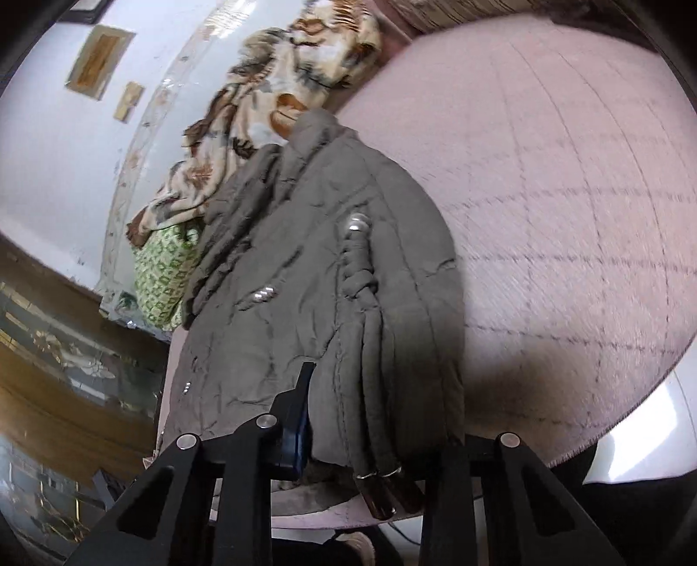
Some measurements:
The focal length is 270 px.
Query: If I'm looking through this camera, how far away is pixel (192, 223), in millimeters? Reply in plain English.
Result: Pixel (192, 223) has a depth from the camera of 727 millimeters.
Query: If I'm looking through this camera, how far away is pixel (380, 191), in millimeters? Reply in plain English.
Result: Pixel (380, 191) has a depth from the camera of 143 millimeters.
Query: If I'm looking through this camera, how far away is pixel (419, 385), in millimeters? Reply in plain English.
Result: Pixel (419, 385) has a depth from the camera of 75 millimeters.
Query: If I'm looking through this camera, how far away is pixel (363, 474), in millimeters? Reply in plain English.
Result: Pixel (363, 474) has a depth from the camera of 64 millimeters.
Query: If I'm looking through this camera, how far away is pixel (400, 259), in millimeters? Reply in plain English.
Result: Pixel (400, 259) has a depth from the camera of 110 millimeters.
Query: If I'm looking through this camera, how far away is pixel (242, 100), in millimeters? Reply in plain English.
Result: Pixel (242, 100) has a depth from the camera of 544 millimeters.
